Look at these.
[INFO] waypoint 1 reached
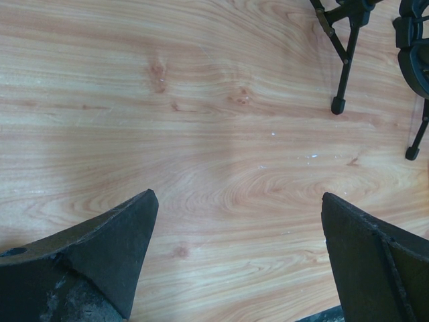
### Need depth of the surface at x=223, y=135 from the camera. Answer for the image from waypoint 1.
Roughly 11.9 in

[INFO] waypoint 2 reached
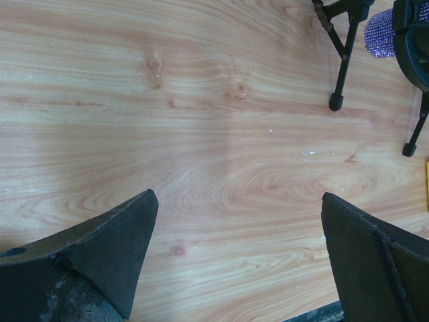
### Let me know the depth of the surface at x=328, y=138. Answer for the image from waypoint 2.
Roughly 14.4 in

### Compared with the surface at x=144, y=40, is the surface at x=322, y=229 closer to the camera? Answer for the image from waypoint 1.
No

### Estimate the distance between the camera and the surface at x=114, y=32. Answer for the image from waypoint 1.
Roughly 10.0 in

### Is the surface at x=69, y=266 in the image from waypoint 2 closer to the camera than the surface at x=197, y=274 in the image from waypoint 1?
Yes

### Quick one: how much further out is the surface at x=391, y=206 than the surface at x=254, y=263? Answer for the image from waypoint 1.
Roughly 4.2 in

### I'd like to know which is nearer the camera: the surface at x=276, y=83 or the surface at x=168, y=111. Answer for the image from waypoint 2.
The surface at x=168, y=111

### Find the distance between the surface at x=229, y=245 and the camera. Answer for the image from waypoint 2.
Roughly 12.3 in

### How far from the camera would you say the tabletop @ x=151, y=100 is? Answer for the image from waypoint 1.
Roughly 10.6 in

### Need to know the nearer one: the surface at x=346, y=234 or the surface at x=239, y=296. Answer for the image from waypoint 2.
The surface at x=346, y=234

